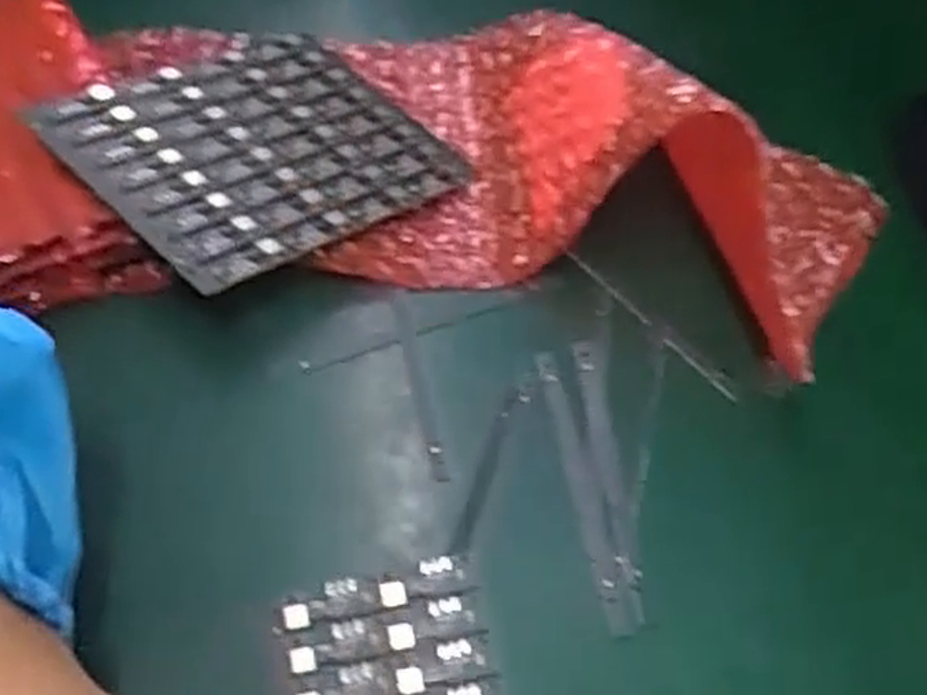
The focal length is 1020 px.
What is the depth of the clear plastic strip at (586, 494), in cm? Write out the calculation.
Edges: (554, 356), (629, 635)
True span ≈ 8.2 cm
Span in pixels = √((629 − 554)² + (635 − 356)²) = 289 px
Depth = focal length × true span / span in pixels = 1020 × 8.2 / 289 = 28.9 cm
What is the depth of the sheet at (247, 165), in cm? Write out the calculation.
Edges: (26, 112), (468, 177)
True span ≈ 14.6 cm
Span in pixels = √((468 − 26)² + (177 − 112)²) = 447 px
Depth = focal length × true span / span in pixels = 1020 × 14.6 / 447 = 33.3 cm
